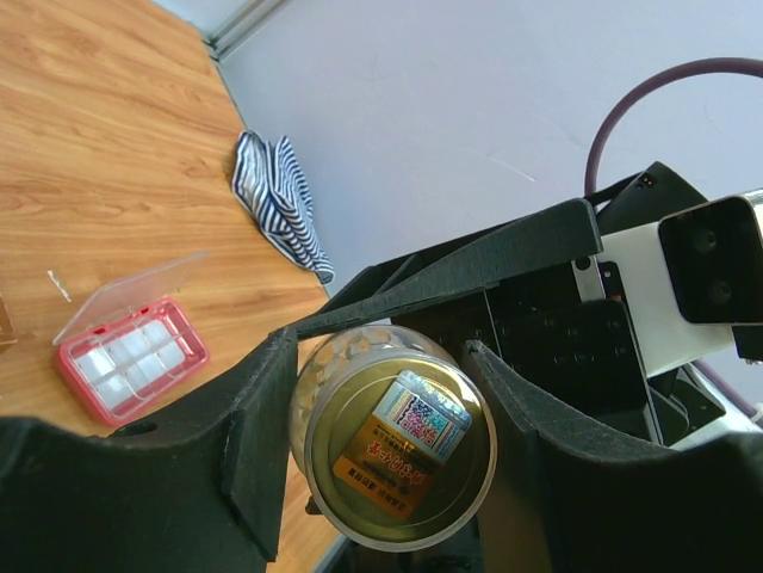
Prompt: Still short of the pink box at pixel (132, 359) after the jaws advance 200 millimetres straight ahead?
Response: No

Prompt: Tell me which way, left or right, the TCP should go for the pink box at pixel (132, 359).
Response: left

